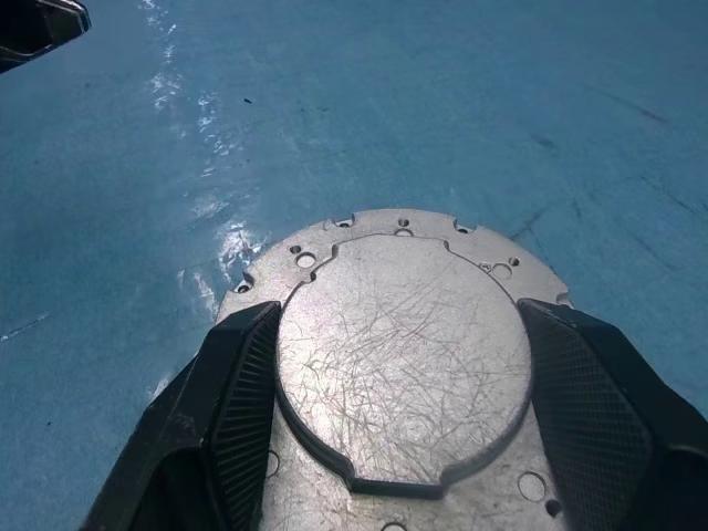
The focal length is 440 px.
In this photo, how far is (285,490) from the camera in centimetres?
8.2

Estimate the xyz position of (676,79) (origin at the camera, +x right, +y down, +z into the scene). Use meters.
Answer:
(0.185, -0.107, 0.242)

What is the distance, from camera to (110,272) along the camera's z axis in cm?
15.4

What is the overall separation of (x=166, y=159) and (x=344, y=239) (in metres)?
0.111

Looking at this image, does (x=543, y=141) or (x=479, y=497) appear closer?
(x=479, y=497)

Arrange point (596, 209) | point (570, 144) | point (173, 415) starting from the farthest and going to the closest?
1. point (570, 144)
2. point (596, 209)
3. point (173, 415)

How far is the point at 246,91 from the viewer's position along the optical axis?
224mm

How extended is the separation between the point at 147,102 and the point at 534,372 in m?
0.214

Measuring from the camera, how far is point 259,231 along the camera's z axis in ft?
0.550

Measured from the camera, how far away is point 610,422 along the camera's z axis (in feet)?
0.225

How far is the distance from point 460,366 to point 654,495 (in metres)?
0.038

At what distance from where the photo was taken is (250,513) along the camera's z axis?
0.246 feet

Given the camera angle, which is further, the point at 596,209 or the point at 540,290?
the point at 596,209

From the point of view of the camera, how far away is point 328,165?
19.1 centimetres

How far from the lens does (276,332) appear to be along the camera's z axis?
0.099m

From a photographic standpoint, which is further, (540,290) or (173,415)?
(540,290)

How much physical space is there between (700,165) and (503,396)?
18.9 centimetres

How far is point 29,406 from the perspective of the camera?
0.125 metres

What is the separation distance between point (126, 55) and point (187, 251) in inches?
6.11

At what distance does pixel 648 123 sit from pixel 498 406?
8.12 inches

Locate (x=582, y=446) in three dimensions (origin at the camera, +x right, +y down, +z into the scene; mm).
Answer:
(41, 31, 76)

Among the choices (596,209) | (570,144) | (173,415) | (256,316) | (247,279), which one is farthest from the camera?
(570,144)

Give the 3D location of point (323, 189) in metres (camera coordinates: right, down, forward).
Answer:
(-0.010, -0.033, 0.182)
